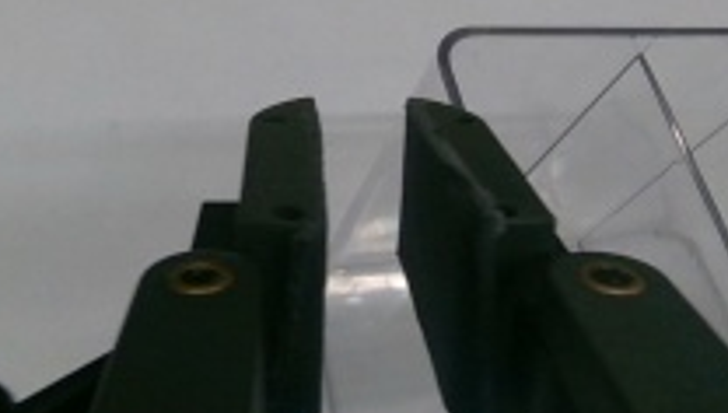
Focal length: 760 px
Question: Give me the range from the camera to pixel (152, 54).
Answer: From the lens, pixel (152, 54) is about 23.0 cm away.

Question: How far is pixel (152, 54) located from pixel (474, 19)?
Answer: Pixel (474, 19) lies at a distance from pixel (152, 54) of about 11.5 cm.

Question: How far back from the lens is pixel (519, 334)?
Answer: From where the picture was taken, pixel (519, 334) is about 8.7 cm away.

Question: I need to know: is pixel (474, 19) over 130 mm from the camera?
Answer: yes

